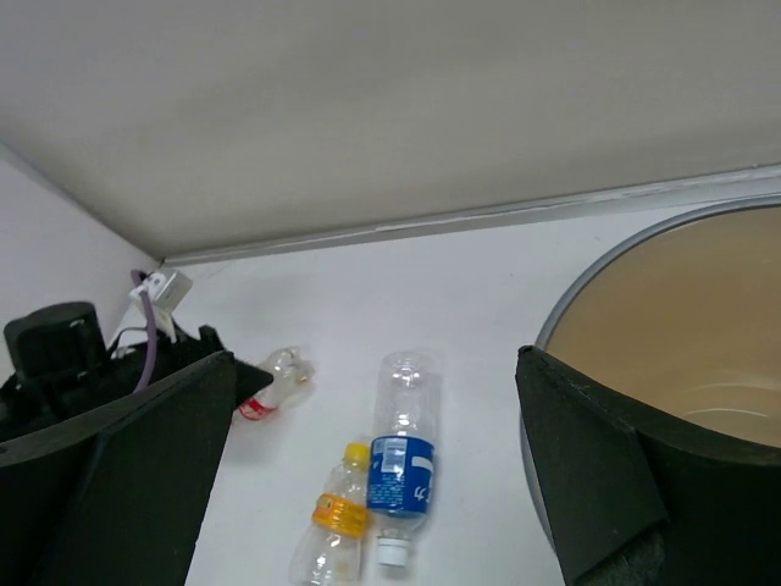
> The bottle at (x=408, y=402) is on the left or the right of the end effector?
right
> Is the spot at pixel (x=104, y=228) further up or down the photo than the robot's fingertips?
up
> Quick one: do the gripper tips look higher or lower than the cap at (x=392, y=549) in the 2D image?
higher
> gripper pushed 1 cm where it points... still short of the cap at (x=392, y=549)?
yes
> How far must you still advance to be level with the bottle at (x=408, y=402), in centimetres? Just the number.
16.5
